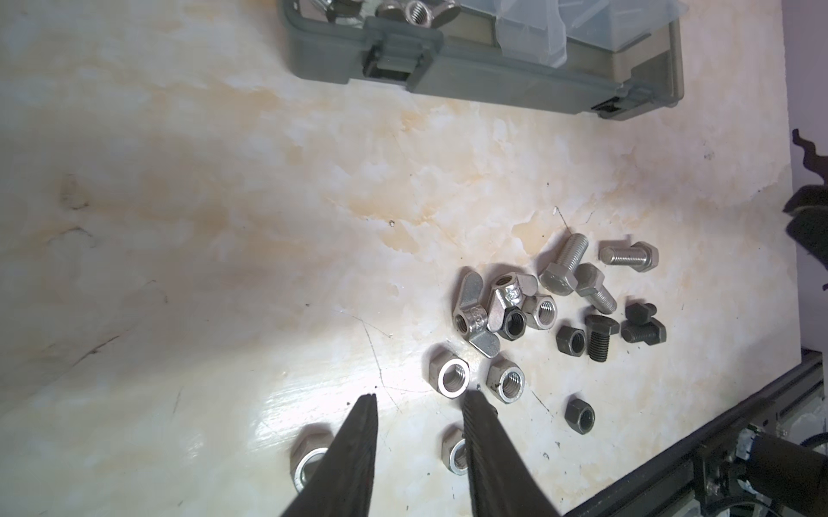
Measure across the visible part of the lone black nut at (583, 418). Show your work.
Physical span ≈ 2.4 cm
Opposite edges: (566, 408), (593, 424)
Apparent span = √((593 - 566)² + (424 - 408)²) = 31 px
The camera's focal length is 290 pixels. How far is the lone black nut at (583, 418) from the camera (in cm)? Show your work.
Depth = focal length × physical span / apparent span = 290 × 2.4 / 31 = 22.5 cm
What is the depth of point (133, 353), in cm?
13.0
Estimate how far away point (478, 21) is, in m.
0.209
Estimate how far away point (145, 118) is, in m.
0.133
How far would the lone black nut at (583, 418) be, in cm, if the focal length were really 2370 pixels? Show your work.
Depth = focal length × physical span / apparent span = 2370 × 2.4 / 31 = 183.5 cm
